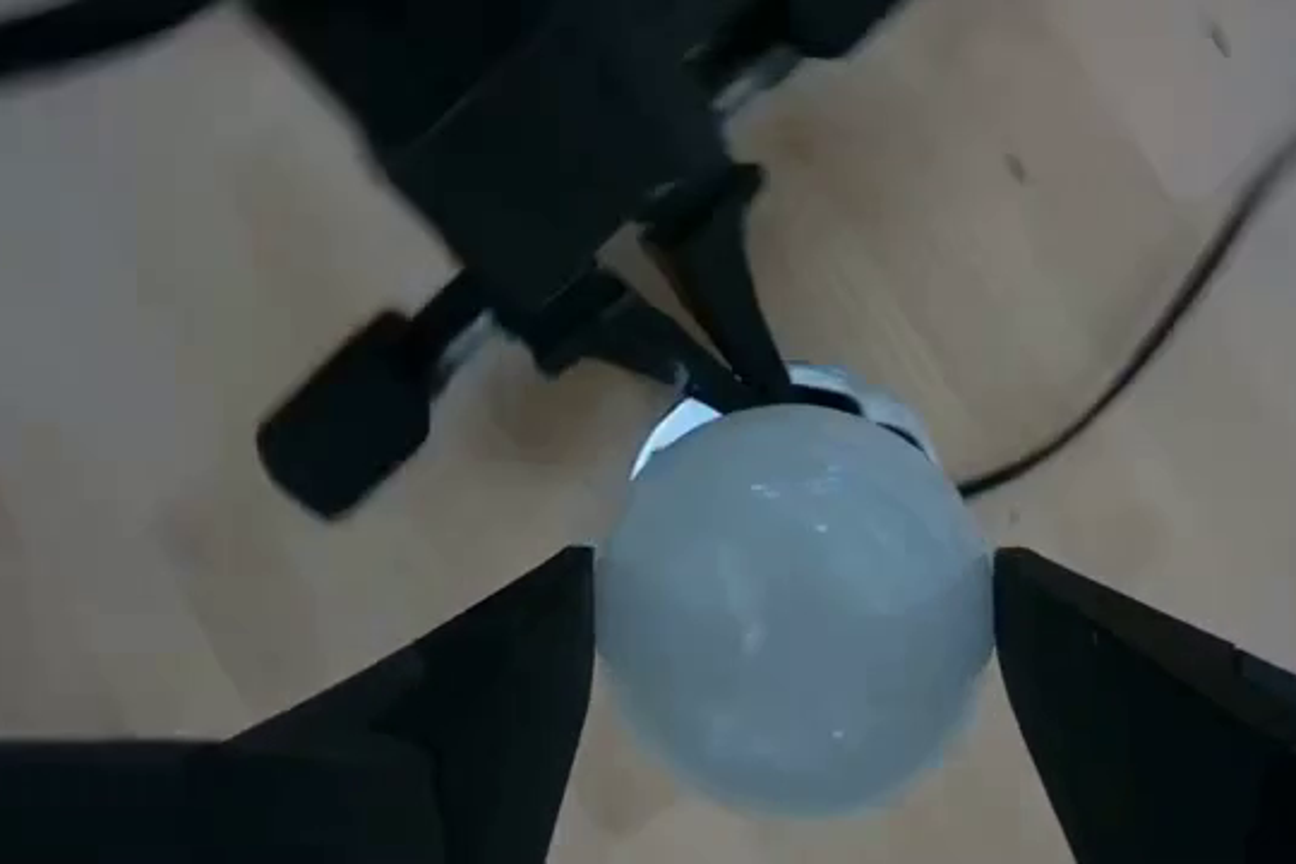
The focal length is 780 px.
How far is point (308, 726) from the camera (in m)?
0.059
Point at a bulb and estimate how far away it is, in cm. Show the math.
Location: (795, 553)
Endpoints: (794, 406), (794, 814)
Apparent size = 814 − 406 = 408 px
Physical size ≈ 5.4 cm
Distance = focal length × physical size / apparent size = 780 × 5.4 / 408 = 10.3 cm
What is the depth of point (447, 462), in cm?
25.5
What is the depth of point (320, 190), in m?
0.261
